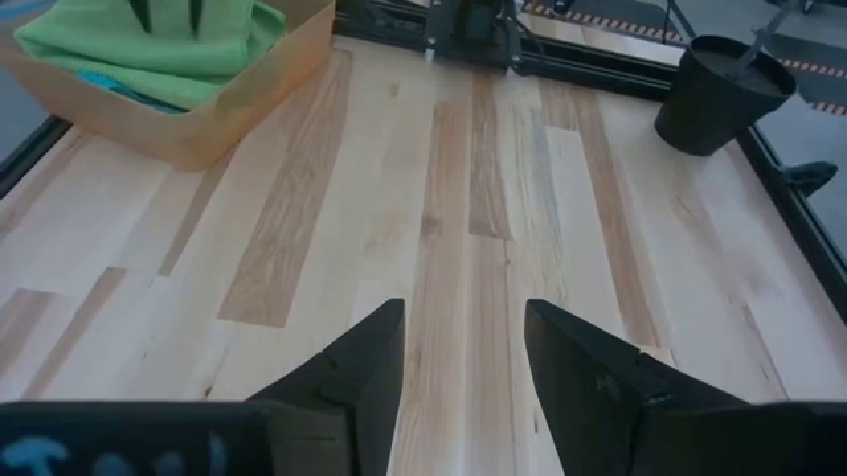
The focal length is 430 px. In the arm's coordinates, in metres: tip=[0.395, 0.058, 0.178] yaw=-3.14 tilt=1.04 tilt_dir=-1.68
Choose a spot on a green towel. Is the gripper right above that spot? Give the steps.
Green towel: at (86, 37)
Spot straight below the gripper: (382, 465)
Error right in the image: about -0.271 m
Error up in the image: about 0.290 m
Image right, in the arm's axes = (cos(yaw), sin(yaw)) = (cos(-3.14), sin(-3.14)) = (-1.000, -0.002)
Image up, in the arm's axes = (-sin(yaw), cos(yaw)) = (0.002, -1.000)
Move = error right * image right + error up * image up = -0.271 * (-1.000, -0.002) + 0.290 * (0.002, -1.000) = (0.272, -0.289) m
Goal = tip + move = (0.395, 0.058) + (0.272, -0.289) = (0.667, -0.231) m
Distance to move = sqrt(0.272^2 + (-0.289)^2) = 0.397 m
Lined up (within 0.02 m)? 0.397 >= 0.02, so no
